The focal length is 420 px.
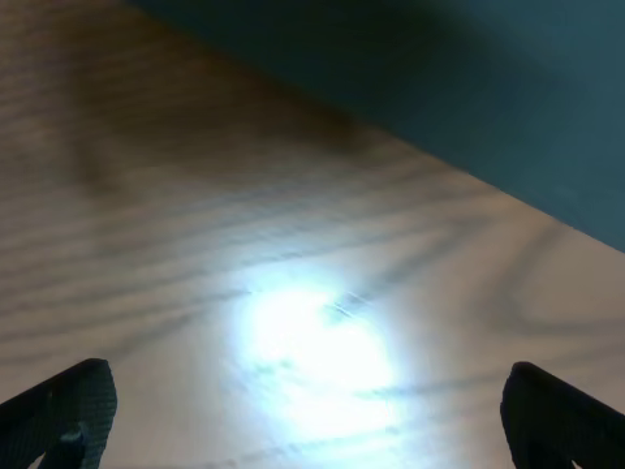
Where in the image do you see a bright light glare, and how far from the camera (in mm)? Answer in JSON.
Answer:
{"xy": [309, 340], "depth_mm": 170}

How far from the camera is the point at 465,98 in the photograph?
154mm

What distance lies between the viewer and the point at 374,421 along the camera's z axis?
185 millimetres

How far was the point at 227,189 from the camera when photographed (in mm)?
150

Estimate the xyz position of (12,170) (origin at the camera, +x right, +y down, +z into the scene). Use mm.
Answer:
(-99, -21, 137)

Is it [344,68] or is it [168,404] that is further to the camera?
[168,404]

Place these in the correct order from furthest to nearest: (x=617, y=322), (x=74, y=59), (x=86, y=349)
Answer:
(x=617, y=322), (x=86, y=349), (x=74, y=59)

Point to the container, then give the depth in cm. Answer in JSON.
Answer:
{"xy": [511, 90], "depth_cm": 15.6}

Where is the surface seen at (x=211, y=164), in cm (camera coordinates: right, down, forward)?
(-3.5, -2.4, 14.7)

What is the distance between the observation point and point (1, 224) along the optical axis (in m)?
0.141

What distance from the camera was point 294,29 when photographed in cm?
14.0

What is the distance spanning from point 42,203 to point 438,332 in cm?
15.8

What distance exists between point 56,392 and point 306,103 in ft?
0.367

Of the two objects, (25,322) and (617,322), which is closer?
(25,322)

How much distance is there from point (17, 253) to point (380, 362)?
5.64 inches

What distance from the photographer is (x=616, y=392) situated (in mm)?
202

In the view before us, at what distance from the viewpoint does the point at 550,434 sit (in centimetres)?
7.7

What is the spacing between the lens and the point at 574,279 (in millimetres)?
182

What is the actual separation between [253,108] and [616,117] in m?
0.141
